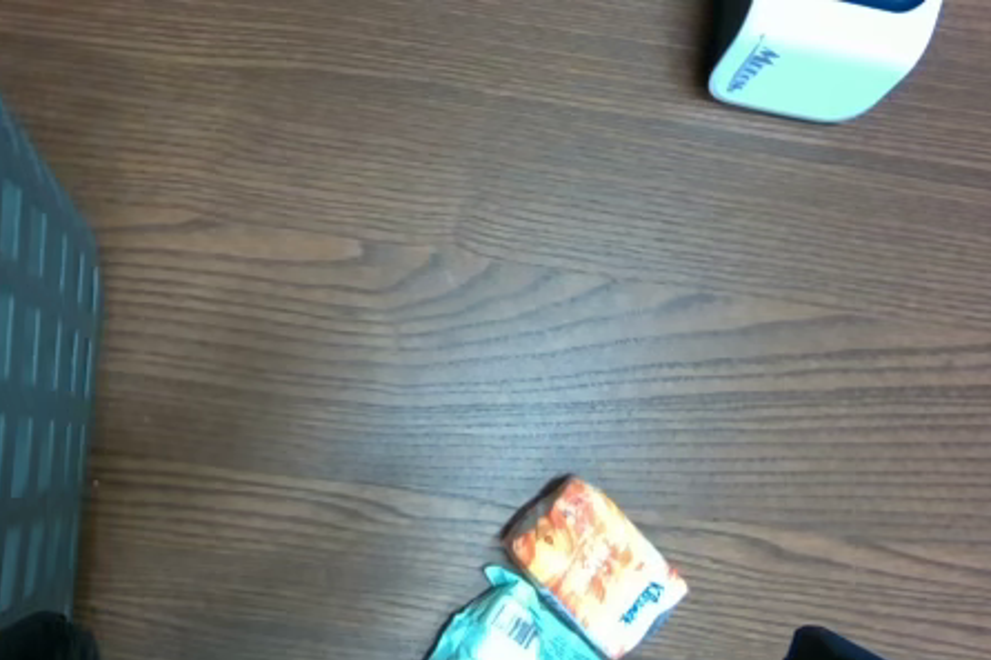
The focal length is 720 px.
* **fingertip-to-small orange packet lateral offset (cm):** right: 7
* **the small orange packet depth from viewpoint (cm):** 34
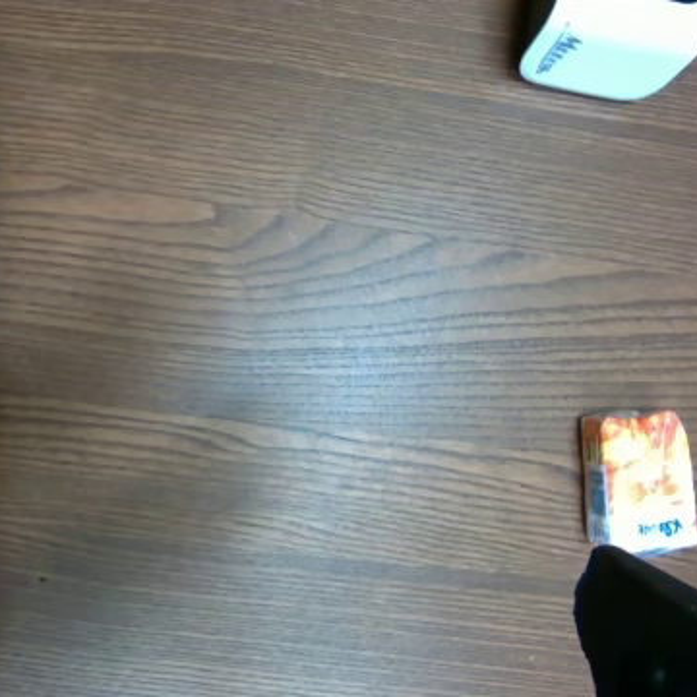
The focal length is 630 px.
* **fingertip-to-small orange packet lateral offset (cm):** right: 20
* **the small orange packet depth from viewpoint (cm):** 35
